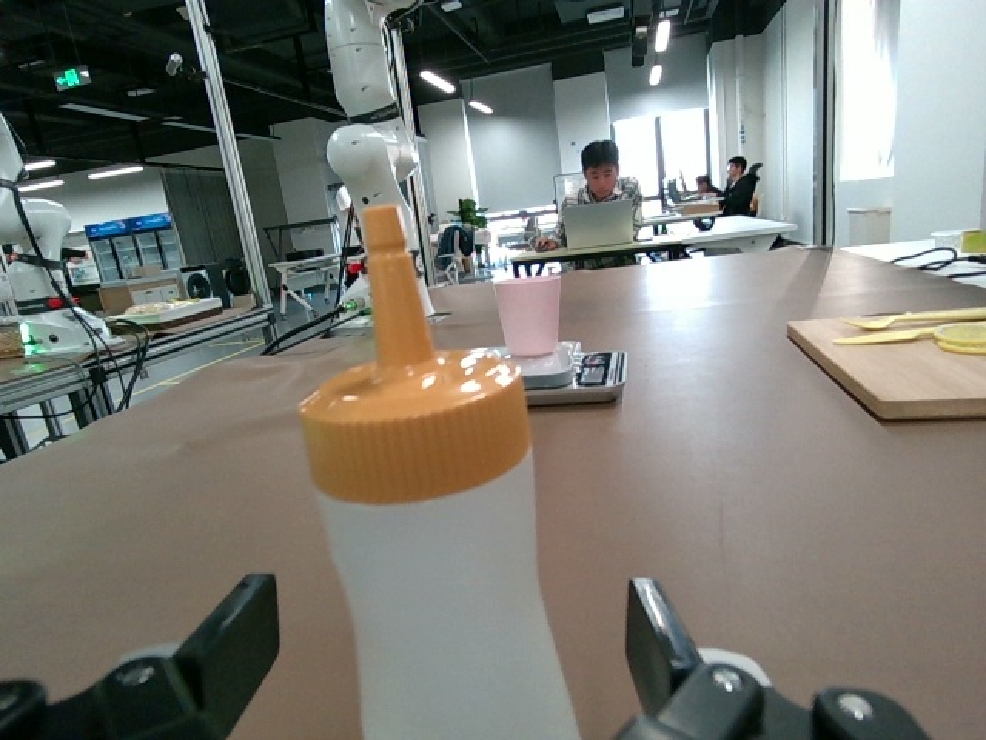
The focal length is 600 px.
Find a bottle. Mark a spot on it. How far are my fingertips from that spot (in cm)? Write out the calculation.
Where the fingertips would meet: pixel (457, 589), depth ≈ 16.4 cm
Bottle: pixel (429, 520), depth ≈ 12.3 cm
Forward = object depth - fingertip depth = 12.3 - 16.4 = -4.1 cm
Right of the fingertips ≈ -0.3 cm
Down from the fingertips ≈ -2.9 cm
Straight-line distance = √(forward² + right² + down²) = √((-4.1)² + (-0.3)² + (-2.9)²) = 5.0 cm
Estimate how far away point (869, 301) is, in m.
0.92
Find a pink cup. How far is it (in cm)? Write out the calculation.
Position in the image: (529, 301)
Edges: (527, 278), (527, 355)
Apparent span = 355 - 278 = 77 px
Actual span ≈ 8.6 cm
Distance = focal length × actual span / apparent span = 600 × 8.6 / 77 = 67.0 cm
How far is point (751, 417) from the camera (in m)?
0.52
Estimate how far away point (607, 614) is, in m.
0.29
